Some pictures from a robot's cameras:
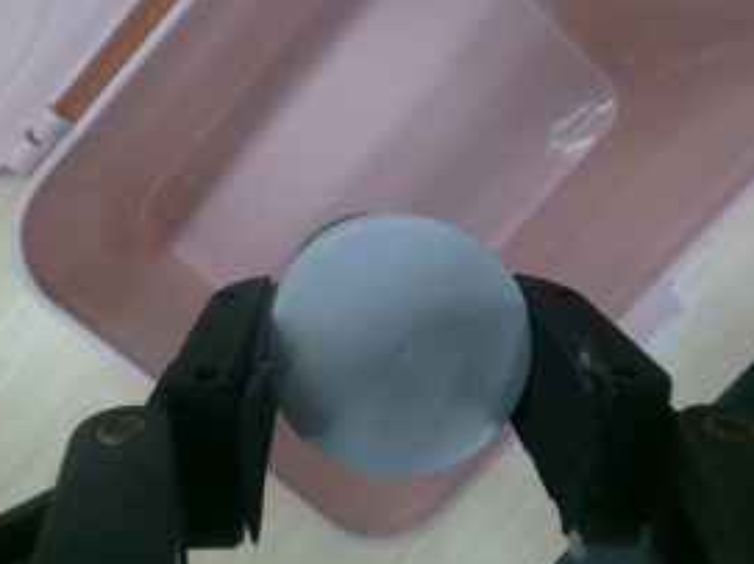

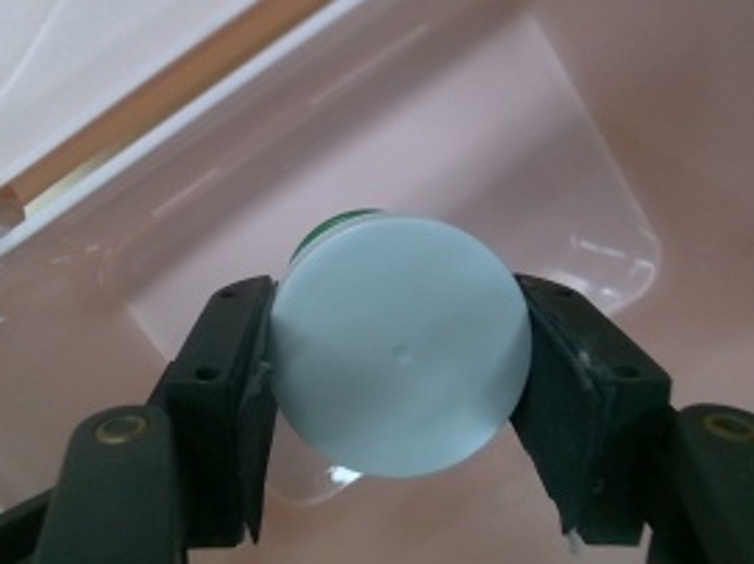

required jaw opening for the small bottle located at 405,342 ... 3.7 cm
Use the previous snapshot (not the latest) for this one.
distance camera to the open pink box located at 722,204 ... 18.4 cm
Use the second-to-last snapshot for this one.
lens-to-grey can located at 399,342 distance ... 8.4 cm
